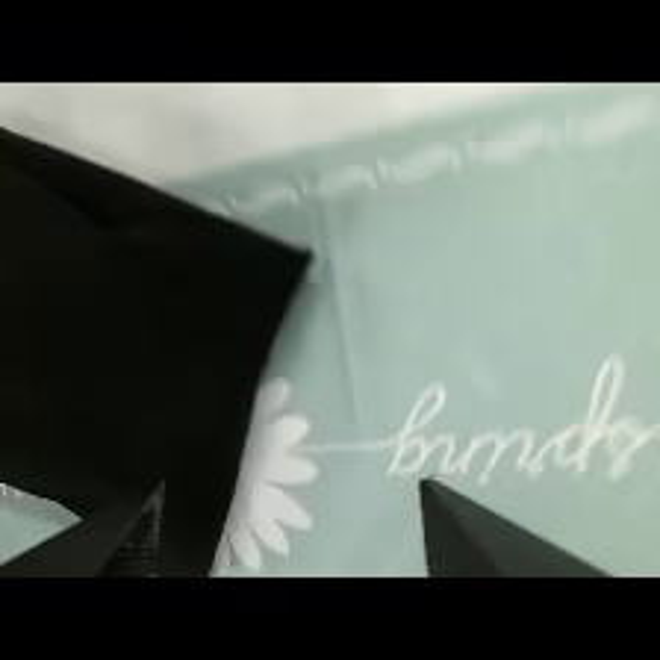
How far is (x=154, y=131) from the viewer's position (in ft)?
1.055

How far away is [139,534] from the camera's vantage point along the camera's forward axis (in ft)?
0.554

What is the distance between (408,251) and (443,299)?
25 mm

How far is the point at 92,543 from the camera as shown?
0.477 ft

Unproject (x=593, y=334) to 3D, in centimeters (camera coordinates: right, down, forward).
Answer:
(11.3, -1.2, 25.0)

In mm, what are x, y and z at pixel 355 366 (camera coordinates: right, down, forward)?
(30, 0, 298)

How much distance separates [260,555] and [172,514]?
0.164 feet

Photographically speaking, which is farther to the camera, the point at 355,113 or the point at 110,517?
the point at 355,113

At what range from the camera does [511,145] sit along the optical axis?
0.833 ft

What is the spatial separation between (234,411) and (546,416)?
0.142m

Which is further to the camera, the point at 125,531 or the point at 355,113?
the point at 355,113

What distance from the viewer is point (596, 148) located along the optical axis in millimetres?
241

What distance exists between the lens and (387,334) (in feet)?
0.950

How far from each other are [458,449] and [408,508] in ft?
0.120

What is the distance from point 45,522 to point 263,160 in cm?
23.7

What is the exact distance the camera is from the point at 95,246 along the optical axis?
326 mm

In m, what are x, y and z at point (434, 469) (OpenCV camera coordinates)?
(0.064, 0.044, 0.290)

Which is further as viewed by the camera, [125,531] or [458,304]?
[458,304]

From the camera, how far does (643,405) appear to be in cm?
24.4

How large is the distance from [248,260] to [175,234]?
3.9 cm

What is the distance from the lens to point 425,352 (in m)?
0.283
